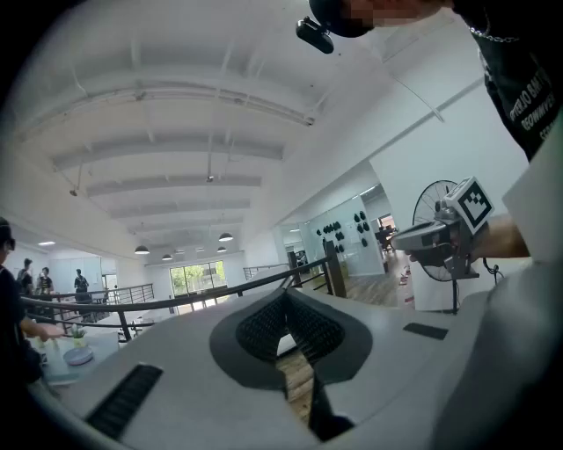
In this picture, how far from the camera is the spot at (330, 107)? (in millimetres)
1713 millimetres
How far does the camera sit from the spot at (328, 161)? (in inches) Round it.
79 inches
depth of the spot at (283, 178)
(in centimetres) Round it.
315 centimetres
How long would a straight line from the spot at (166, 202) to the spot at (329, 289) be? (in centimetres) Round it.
525 centimetres
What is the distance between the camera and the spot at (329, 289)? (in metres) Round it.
2.01 metres
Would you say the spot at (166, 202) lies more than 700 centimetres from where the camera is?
No
